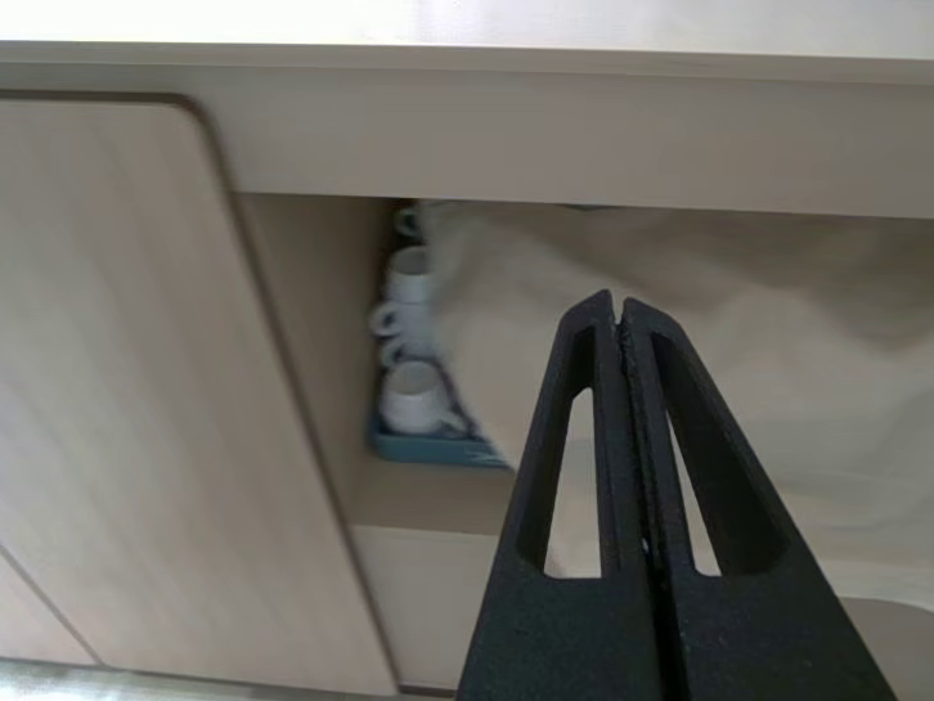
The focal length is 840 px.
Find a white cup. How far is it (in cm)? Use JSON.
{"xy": [416, 399], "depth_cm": 84.3}
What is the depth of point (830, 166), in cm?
49.5
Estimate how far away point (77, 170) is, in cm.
54.5
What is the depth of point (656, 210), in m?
0.818
